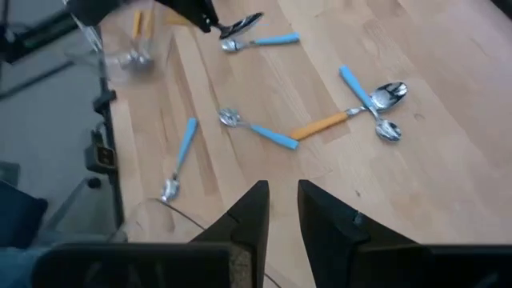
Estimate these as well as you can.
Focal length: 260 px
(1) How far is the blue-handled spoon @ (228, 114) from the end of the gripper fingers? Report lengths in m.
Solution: Distance is 0.373 meters.
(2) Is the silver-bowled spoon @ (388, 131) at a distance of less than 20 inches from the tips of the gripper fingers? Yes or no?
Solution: Yes.
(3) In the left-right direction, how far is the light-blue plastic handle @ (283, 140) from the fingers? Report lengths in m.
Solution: Close to 0.033 meters to the right.
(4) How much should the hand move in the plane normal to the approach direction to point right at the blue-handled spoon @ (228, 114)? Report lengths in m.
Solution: To line the gripper up with the blue-handled spoon @ (228, 114) in its own frame, it should move 0.063 meters to the left and 0.056 meters down.
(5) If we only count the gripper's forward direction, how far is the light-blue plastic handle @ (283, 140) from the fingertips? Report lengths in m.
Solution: 0.307 meters along the approach axis.
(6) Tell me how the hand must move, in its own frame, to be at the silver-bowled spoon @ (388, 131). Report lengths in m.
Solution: Go 0.185 meters to the right, 0.059 meters down and 0.272 meters forward.
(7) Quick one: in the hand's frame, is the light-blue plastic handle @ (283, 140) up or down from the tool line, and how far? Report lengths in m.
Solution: Move 0.086 meters down.
